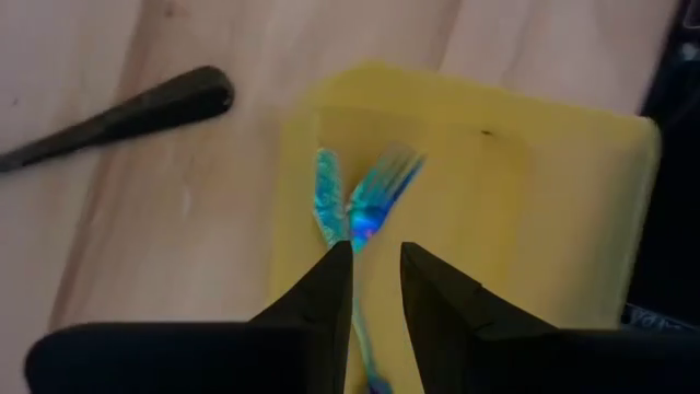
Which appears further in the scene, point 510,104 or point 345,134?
point 510,104

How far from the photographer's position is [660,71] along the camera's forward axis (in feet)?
0.932

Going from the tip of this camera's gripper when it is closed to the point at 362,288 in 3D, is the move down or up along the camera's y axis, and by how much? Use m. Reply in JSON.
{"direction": "down", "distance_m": 0.031}

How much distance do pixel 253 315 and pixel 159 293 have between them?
45 millimetres

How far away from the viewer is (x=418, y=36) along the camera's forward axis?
18.9cm

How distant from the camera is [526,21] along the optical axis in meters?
0.219

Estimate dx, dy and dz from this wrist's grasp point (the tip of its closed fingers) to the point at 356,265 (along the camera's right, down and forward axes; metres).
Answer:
(-0.008, 0.017, 0.086)

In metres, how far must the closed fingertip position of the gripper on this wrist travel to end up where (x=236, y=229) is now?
0.086

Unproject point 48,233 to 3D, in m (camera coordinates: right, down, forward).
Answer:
(-0.117, 0.013, 0.135)

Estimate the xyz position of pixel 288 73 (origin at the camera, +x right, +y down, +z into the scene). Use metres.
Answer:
(-0.030, -0.059, 0.163)

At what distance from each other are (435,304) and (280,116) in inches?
4.70

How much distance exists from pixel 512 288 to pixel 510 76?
0.478ft

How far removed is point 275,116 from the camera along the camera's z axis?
16.4 centimetres

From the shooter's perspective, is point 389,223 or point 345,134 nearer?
point 345,134

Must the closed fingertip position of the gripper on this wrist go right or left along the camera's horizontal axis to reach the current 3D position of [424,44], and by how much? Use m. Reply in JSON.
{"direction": "right", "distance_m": 0.029}

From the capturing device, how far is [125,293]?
15.0cm

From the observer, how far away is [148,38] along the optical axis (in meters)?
0.138

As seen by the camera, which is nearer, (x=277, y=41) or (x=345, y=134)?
(x=277, y=41)

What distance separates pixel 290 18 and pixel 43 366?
158 millimetres

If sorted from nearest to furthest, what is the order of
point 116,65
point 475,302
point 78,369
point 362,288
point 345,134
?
point 78,369 → point 475,302 → point 116,65 → point 345,134 → point 362,288

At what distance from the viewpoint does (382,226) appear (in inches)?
7.82

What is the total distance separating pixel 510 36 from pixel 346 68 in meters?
0.114

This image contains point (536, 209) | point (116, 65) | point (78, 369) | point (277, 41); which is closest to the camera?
point (78, 369)

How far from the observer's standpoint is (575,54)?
244 mm

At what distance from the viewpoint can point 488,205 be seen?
0.230 metres

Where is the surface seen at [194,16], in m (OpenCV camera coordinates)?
(-0.065, -0.075, 0.143)

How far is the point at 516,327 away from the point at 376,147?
13.9 centimetres
